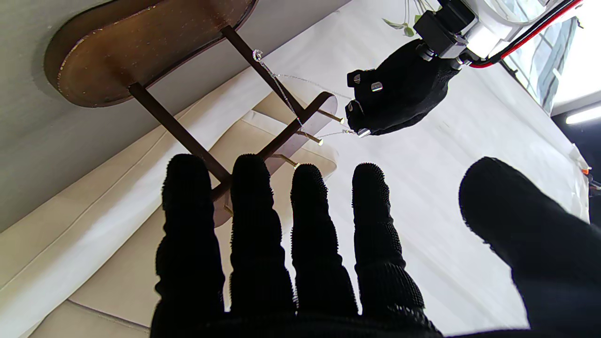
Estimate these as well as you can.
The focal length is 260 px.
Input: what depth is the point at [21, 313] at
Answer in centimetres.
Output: approximately 36 cm
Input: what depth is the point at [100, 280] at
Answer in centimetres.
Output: approximately 41 cm
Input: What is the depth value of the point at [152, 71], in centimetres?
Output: approximately 30 cm
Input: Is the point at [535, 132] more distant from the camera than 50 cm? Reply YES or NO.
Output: YES
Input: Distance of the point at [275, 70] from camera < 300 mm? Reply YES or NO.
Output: NO
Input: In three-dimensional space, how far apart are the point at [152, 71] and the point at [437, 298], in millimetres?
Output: approximately 654 mm
